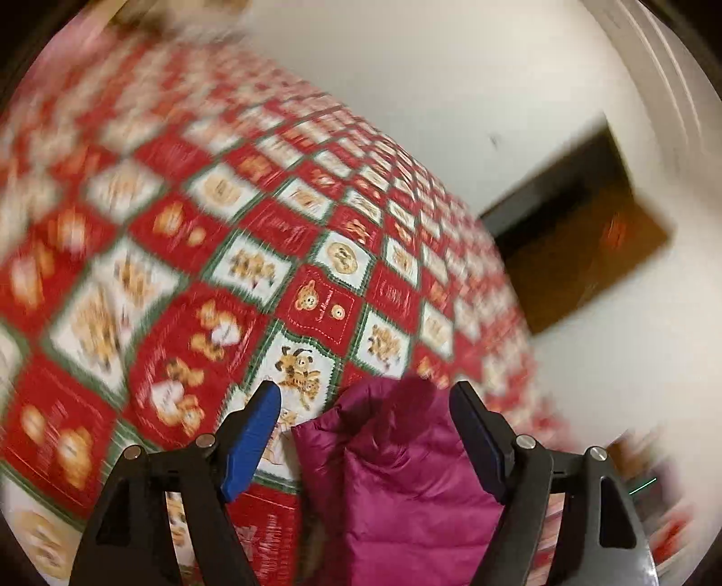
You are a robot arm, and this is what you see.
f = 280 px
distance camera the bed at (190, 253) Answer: 0.253 meters
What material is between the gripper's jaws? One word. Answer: Fabric
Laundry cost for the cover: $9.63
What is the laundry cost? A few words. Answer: $9.63 for the cover
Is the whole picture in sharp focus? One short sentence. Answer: No, the edges and much of the background are blurry.
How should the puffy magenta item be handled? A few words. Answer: Pinch a fold, lift gently
